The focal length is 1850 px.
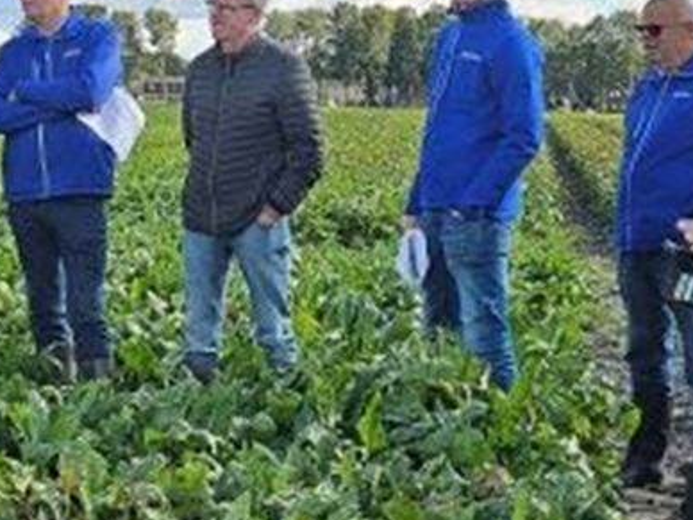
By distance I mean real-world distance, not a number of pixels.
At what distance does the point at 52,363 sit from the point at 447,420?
2.26 m

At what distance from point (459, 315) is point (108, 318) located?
2225mm

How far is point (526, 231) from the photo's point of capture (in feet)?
65.1

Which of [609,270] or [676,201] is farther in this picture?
[609,270]

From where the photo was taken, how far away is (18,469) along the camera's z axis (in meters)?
5.91

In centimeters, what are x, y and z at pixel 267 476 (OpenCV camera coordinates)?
(-25, 69, 585)

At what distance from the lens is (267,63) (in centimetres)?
805

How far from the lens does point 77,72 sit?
8161 millimetres

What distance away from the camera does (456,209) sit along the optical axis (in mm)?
7770

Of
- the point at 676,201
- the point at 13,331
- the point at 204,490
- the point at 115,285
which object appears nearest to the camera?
the point at 204,490

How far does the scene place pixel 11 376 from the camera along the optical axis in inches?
312

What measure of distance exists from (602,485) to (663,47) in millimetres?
1748

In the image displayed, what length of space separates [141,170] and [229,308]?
1827cm

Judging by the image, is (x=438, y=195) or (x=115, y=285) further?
(x=115, y=285)

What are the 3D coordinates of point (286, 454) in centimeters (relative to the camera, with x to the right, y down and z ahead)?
(-21, 68, 644)

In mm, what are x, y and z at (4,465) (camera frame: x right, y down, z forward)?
(-1111, 667, 5972)

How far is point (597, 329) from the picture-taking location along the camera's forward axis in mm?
14392

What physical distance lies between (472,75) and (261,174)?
3.38 ft

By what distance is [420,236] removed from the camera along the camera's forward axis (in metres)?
8.10

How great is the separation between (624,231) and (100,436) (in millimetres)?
2278

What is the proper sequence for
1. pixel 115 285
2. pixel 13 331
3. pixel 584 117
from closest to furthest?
pixel 13 331
pixel 115 285
pixel 584 117

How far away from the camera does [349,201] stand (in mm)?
22553

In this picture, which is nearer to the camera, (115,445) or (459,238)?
(115,445)
